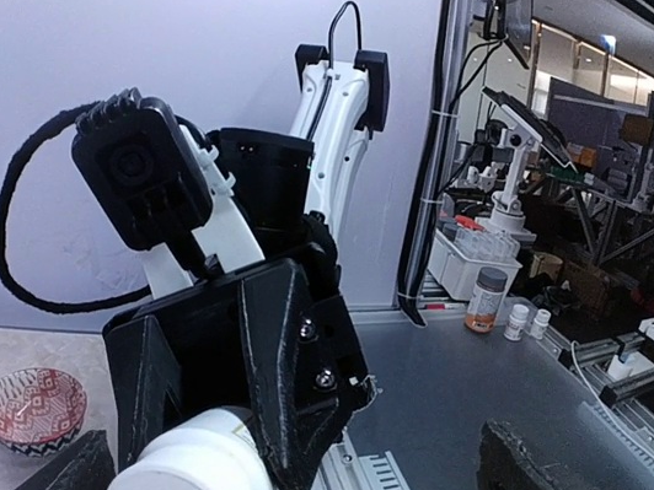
Could you estimate how far the red patterned bowl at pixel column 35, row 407 is from the fingertips of the gripper?
A: 0.447 meters B: 0.907 meters
A
